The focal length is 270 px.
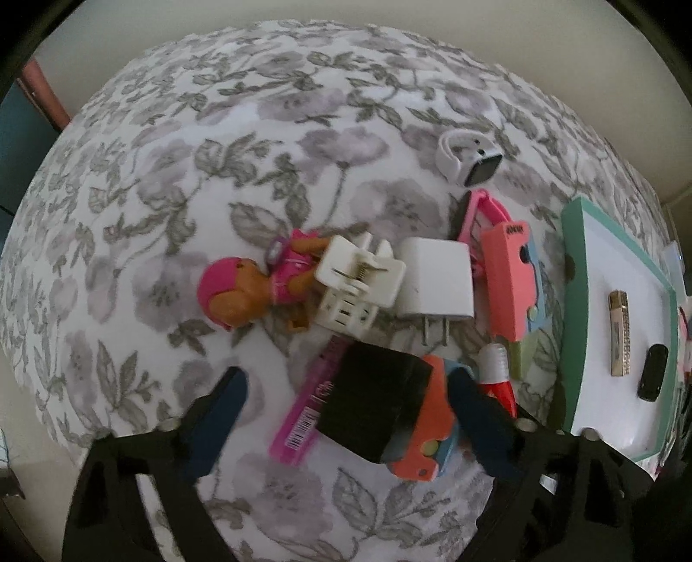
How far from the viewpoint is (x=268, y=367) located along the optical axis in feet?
0.47

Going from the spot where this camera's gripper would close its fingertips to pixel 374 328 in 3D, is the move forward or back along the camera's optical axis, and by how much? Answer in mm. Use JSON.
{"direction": "forward", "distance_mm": 19}

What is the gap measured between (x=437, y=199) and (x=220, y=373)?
0.596 feet

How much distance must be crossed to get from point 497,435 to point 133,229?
258 millimetres

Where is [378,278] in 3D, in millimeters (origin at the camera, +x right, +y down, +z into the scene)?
(15, -8, 115)

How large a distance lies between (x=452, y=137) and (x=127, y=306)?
0.907ft

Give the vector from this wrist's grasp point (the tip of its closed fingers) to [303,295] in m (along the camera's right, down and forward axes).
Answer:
(-0.021, -0.035, 0.002)

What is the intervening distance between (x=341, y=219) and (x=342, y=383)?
0.325ft

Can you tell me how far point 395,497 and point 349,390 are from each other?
0.277 ft

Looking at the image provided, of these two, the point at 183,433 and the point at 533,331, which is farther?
the point at 533,331

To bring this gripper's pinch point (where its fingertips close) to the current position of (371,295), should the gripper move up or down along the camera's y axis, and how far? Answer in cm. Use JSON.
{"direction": "up", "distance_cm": 3.5}

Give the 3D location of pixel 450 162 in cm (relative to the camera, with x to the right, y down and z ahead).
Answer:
(7.4, -9.5, 15.9)

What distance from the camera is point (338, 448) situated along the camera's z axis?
13.4 cm

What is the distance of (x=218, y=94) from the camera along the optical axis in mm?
196

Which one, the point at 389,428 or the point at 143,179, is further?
the point at 143,179

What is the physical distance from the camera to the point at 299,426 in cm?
12.6

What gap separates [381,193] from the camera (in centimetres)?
16.9

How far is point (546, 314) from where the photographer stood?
6.13 inches

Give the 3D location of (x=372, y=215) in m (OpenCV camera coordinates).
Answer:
(0.018, -0.053, 0.165)

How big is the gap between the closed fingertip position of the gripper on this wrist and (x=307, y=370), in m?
0.03

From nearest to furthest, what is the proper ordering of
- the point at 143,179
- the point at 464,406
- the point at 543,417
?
the point at 464,406 < the point at 543,417 < the point at 143,179

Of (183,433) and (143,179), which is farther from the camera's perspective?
(143,179)

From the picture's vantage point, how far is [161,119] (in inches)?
7.47

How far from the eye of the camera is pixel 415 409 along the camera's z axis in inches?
4.44

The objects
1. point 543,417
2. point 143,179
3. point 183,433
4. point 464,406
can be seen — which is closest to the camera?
point 183,433

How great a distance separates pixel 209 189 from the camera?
0.546ft
